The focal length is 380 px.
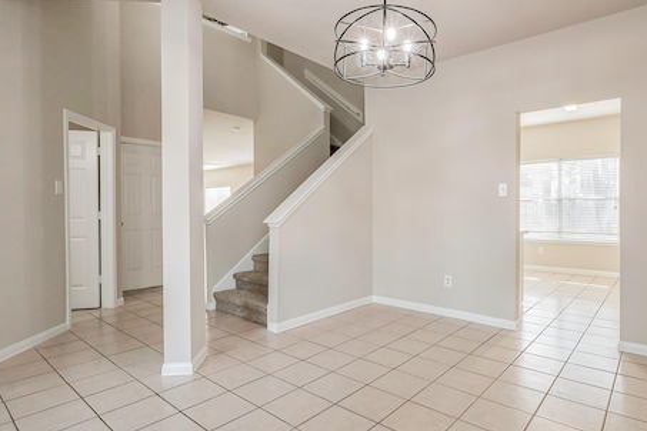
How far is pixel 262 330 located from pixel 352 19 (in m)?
2.92

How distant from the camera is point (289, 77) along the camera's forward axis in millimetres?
6049

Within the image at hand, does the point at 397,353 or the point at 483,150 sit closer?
the point at 397,353

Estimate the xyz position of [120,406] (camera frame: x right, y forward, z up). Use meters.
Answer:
(-1.19, 2.37, -1.13)

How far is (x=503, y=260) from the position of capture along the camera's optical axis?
3525 millimetres

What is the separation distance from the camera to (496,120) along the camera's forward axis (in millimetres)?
3538

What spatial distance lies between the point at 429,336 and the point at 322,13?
2.93 meters

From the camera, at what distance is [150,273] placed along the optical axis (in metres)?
5.52

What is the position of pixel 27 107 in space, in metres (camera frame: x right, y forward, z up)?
(-2.44, 3.35, 0.90)

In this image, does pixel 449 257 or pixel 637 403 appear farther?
pixel 449 257

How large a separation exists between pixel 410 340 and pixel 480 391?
0.96 meters

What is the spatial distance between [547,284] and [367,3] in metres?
4.83

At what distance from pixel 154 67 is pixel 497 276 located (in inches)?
198

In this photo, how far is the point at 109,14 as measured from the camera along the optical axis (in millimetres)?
4445

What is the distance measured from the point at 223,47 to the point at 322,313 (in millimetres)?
4397

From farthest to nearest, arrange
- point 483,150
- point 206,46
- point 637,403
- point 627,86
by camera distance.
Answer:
point 206,46 → point 483,150 → point 627,86 → point 637,403

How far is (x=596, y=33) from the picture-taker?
294 cm

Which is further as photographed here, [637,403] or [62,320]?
[62,320]

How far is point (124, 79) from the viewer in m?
5.05

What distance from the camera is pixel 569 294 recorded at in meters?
4.82

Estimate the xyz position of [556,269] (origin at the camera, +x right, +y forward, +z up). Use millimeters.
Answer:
(4207, 6447, -962)

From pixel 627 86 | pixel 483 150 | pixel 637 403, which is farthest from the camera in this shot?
pixel 483 150

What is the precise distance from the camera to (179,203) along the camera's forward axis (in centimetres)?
272
